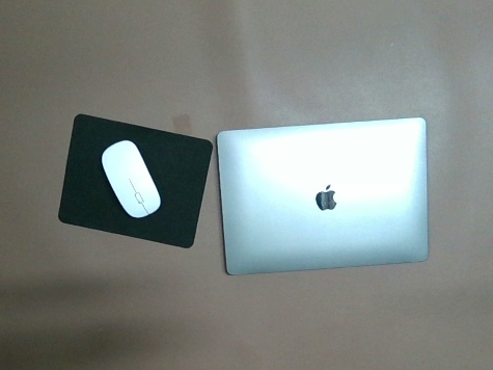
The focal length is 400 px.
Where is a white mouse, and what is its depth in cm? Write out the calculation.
Pixel: (126, 169)
Edges: (113, 144), (147, 214)
Size in the image = √((147 - 113)² + (214 - 144)²) = 78 px
Real size ≈ 11.0 cm
Depth = focal length × real size / size in the image = 400 × 11.0 / 78 = 56.4 cm
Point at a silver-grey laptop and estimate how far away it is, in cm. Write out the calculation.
Pixel: (330, 195)
Edges: (221, 203), (426, 189)
Size in the image = √((426 - 221)² + (203 - 189)²) = 205 px
Real size ≈ 30.0 cm
Depth = focal length × real size / size in the image = 400 × 30.0 / 205 = 58.5 cm
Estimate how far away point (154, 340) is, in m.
0.618
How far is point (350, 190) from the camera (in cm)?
58.5
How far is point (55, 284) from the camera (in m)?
0.610
